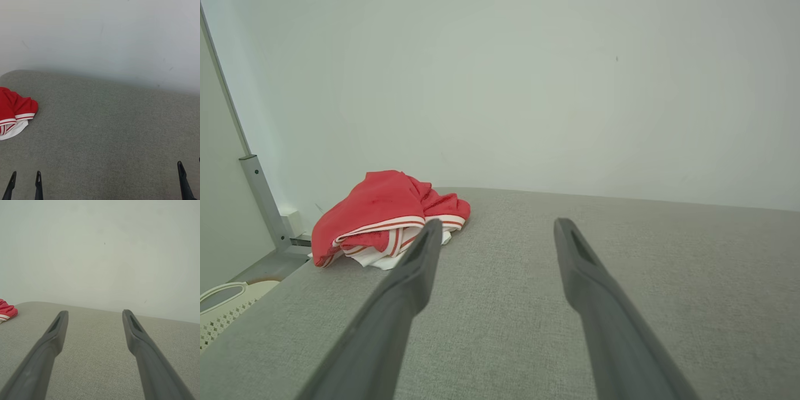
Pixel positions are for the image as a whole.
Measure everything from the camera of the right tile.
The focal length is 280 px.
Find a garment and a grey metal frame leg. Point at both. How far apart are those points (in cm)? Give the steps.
Garment: pixel (378, 216), depth ≈ 34.9 cm
Grey metal frame leg: pixel (264, 202), depth ≈ 85.9 cm
Offset across the image ≈ 58.5 cm
Depth offset = 85.9 - 34.9 = 51.0 cm
Distance = √(offset across the image² + depth offset²) = √(58.5² + 51.0²) = 77.6 cm
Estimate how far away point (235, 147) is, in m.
0.768
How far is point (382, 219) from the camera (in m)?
0.344
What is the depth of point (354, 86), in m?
0.721
